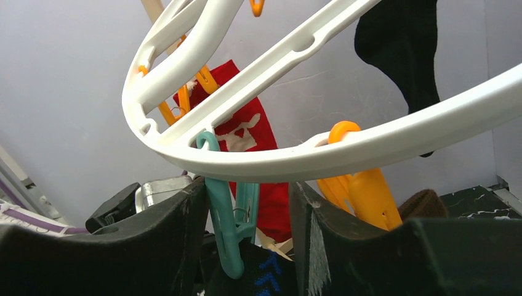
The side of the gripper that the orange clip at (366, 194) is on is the right.
